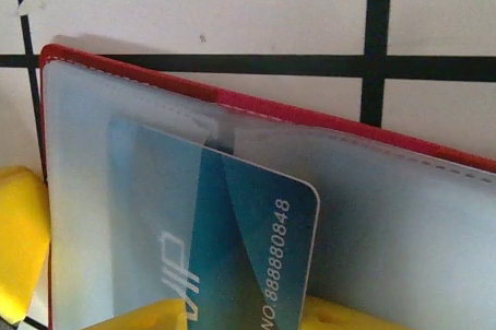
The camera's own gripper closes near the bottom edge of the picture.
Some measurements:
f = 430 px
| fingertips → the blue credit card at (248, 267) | 2 centimetres |
